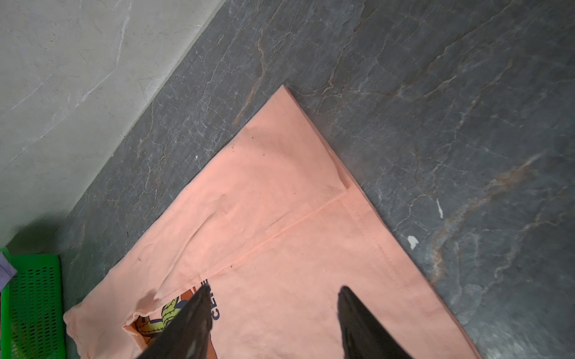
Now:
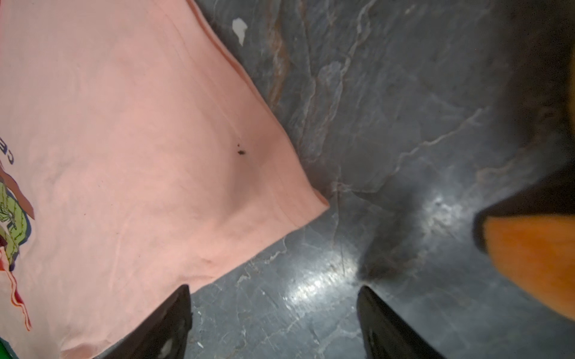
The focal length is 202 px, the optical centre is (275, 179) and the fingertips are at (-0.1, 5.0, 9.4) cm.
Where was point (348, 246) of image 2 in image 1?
out of view
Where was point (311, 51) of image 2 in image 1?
[461, 273]
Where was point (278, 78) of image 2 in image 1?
[435, 276]
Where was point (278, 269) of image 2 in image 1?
out of view
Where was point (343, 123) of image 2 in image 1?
[480, 320]
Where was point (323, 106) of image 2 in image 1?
[466, 304]
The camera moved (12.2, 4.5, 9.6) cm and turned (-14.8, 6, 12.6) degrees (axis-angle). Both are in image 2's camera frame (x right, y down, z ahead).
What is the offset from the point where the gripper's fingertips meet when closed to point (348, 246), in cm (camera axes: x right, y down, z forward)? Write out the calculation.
Same point in image 1: out of view, so can't triangulate
Estimated depth ≈ 10.2 cm
Right of the camera ≈ 3.7 cm
Down from the camera ≈ 3.2 cm
Offset = (right, down, depth) - fingertips = (3.7, 3.2, 10.2) - (-0.1, 5.0, 9.4) = (3.8, -1.8, 0.8) cm
Is that point where the fingertips would close? maybe
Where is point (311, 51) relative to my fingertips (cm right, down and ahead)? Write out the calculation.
Same point in image 1: (461, 273)
Lens distortion: small, but non-square pixels can throw off triangulation
Estimated depth ≈ 8.7 cm
Right of the camera ≈ 1.6 cm
Down from the camera ≈ -5.2 cm
Offset = (right, down, depth) - fingertips = (1.6, -5.2, 8.7) - (-0.1, 5.0, 9.4) = (1.7, -10.2, -0.7) cm
Is that point where the fingertips would close? no
